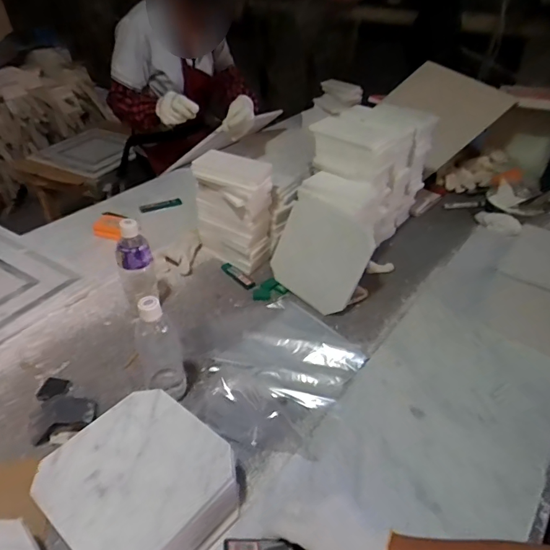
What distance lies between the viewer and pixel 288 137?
1539 millimetres

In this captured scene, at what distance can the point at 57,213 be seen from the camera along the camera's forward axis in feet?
6.733

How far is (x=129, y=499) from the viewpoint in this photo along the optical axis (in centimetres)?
52.6

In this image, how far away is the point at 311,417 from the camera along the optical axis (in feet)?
2.363

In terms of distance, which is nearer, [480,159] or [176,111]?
[176,111]

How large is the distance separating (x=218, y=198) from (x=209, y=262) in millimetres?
153

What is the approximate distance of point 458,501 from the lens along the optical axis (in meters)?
0.615

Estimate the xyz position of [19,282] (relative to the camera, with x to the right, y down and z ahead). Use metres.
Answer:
(-0.553, 0.015, 0.953)

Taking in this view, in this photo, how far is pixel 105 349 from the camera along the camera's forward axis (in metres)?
0.833

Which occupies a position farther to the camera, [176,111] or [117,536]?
[176,111]

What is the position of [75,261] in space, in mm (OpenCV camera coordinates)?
(-457, -32, 1012)

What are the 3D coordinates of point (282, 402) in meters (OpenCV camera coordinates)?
(0.012, 0.210, 0.723)

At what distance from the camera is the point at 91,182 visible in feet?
6.170

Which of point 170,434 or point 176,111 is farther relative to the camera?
point 176,111

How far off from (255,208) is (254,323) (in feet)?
0.796

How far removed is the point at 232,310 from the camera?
0.929 meters

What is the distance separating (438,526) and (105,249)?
862 mm

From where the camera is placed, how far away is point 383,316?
36.93 inches

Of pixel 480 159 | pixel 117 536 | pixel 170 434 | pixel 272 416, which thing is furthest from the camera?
pixel 480 159

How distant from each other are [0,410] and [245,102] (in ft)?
3.390

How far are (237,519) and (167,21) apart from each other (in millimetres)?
1497

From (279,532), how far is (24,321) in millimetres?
646

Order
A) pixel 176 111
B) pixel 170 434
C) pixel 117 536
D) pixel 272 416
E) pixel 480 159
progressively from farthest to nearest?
1. pixel 480 159
2. pixel 176 111
3. pixel 272 416
4. pixel 170 434
5. pixel 117 536
